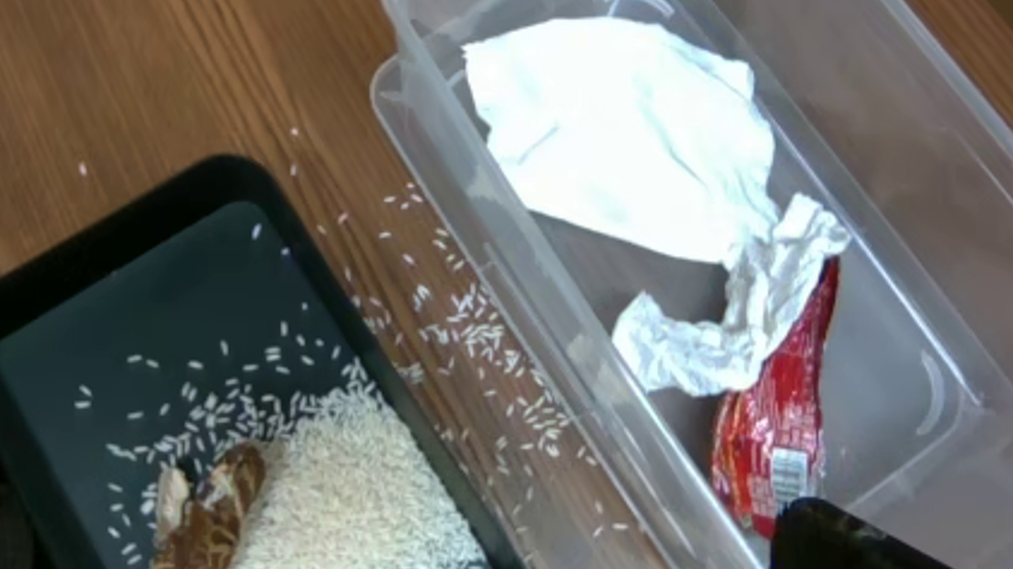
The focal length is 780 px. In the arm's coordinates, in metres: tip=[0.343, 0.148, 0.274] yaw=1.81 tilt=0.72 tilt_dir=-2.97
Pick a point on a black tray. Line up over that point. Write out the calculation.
Black tray: at (164, 284)
Spot straight below the gripper: (367, 481)
Gap right in the image ≈ -0.102 m
Gap up in the image ≈ 0.093 m
Image right, in the arm's axes = (cos(yaw), sin(yaw)) = (cos(1.81), sin(1.81)) = (-0.237, 0.972)
Image up, in the arm's axes = (-sin(yaw), cos(yaw)) = (-0.972, -0.237)
Move = gap right × image right + gap up × image up = -0.102 × (-0.237, 0.972) + 0.093 × (-0.972, -0.237) = (-0.066, -0.121) m
Target = tip + move = (0.343, 0.148) + (-0.066, -0.121) = (0.277, 0.027) m
Length of the move = √((-0.066)² + (-0.121)²) = 0.138 m
Already lined up (within 0.02 m)? 0.138 ≥ 0.02, so no
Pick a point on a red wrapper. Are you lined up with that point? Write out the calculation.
Red wrapper: at (766, 454)
Spot straight below the gripper: (367, 481)
Gap right in the image ≈ 0.183 m
Gap up in the image ≈ 0.013 m
Image right, in the arm's axes = (cos(yaw), sin(yaw)) = (cos(1.81), sin(1.81)) = (-0.237, 0.972)
Image up, in the arm's axes = (-sin(yaw), cos(yaw)) = (-0.972, -0.237)
Move = gap right × image right + gap up × image up = 0.183 × (-0.237, 0.972) + 0.013 × (-0.972, -0.237) = (-0.056, 0.175) m
Target = tip + move = (0.343, 0.148) + (-0.056, 0.175) = (0.287, 0.323) m
Length of the move = √((-0.056)² + 0.175²) = 0.184 m
Lined up (within 0.02 m)? 0.184 ≥ 0.02, so no
